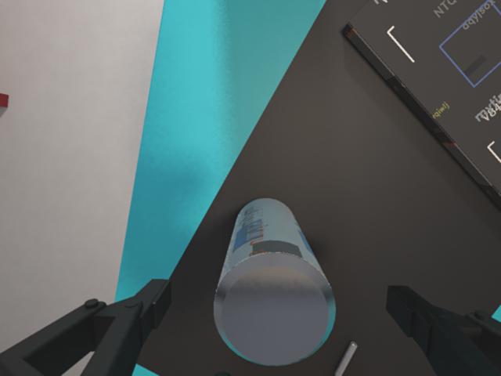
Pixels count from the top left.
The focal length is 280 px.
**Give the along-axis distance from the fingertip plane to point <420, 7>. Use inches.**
4.3 inches.

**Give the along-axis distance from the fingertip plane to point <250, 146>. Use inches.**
4.8 inches.

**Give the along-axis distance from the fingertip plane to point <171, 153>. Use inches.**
4.8 inches.

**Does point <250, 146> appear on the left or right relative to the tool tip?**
Left.

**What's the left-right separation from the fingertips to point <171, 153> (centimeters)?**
8.5 centimeters to the left.

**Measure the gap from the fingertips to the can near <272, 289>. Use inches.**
0.6 inches.

